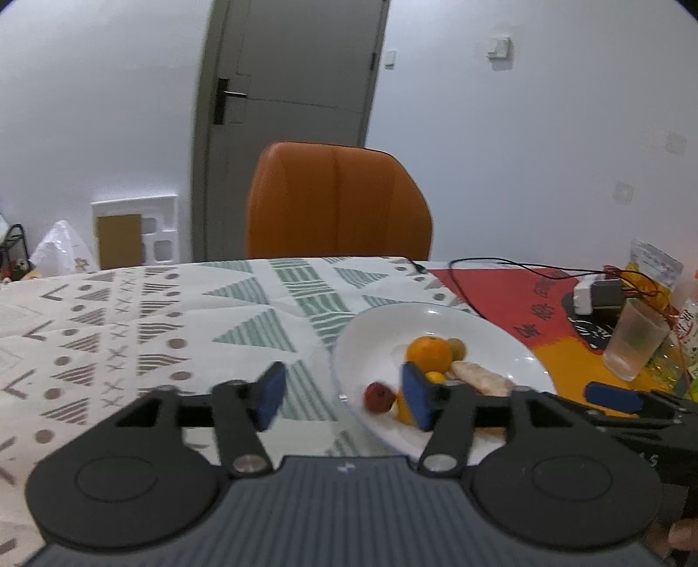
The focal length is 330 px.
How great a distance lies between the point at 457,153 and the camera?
105.6 cm

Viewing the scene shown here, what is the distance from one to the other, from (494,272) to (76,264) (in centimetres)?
157.8

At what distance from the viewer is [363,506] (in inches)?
1.89

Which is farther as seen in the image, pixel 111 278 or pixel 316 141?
pixel 316 141

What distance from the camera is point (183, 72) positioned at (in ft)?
3.579

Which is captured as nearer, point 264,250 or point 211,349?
point 211,349

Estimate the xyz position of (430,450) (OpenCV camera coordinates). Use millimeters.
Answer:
(19, 36, 65)

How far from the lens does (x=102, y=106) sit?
99.2 cm

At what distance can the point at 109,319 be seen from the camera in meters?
0.280

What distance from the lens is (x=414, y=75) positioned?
1.184 m

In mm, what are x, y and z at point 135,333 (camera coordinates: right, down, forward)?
(-210, 41, 273)

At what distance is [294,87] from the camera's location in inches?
52.81

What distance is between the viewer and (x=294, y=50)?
1236mm

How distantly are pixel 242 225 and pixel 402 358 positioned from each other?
147.1 centimetres

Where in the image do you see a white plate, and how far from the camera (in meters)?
(489,332), 0.322 meters

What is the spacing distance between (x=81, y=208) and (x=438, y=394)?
5.792ft

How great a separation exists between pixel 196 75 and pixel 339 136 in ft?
2.650

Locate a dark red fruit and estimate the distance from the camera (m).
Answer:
(378, 397), 0.228 m

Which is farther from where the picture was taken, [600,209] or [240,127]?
[240,127]
